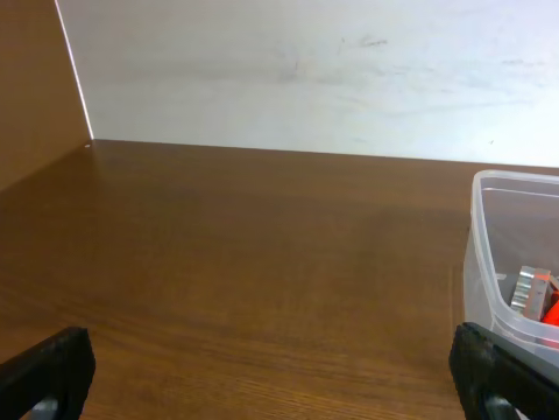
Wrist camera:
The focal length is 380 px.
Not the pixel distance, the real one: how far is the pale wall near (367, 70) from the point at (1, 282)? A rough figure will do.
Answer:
Approximately 53 centimetres.
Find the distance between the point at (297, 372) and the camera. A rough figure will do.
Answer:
29 centimetres, roughly.
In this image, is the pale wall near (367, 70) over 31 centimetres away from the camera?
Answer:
Yes
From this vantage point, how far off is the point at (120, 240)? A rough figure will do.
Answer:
Roughly 44 centimetres from the viewpoint.
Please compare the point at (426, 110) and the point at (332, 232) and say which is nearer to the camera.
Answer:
The point at (332, 232), I think.
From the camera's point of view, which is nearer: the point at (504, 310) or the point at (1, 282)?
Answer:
The point at (504, 310) is nearer.
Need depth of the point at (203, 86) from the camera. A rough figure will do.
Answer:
Roughly 63 centimetres from the viewpoint.
